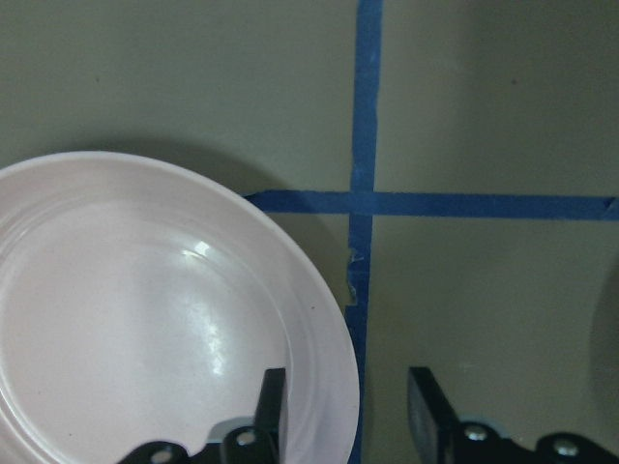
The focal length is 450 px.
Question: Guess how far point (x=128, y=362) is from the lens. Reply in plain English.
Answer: Close to 21.3 centimeters.

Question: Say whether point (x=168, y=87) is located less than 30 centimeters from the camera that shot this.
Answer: Yes.

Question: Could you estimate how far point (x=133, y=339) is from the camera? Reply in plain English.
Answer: Approximately 21.0 centimeters.

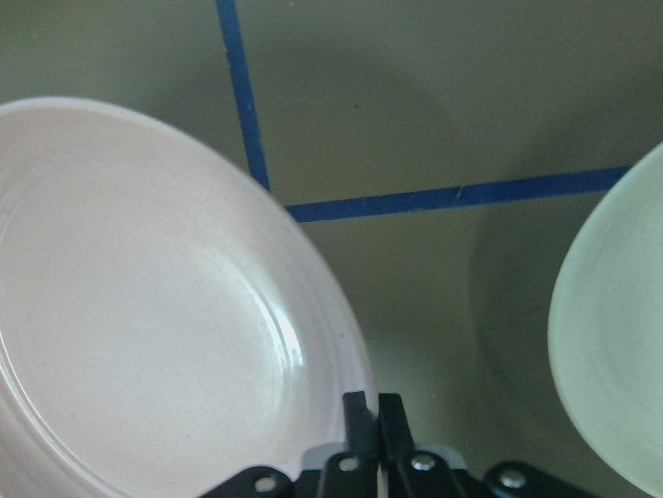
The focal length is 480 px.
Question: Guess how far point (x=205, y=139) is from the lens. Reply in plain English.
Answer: Close to 26.0 centimeters.

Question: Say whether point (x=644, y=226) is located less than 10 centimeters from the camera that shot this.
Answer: No.

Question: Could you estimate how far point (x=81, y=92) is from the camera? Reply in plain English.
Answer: Approximately 27.2 centimeters.

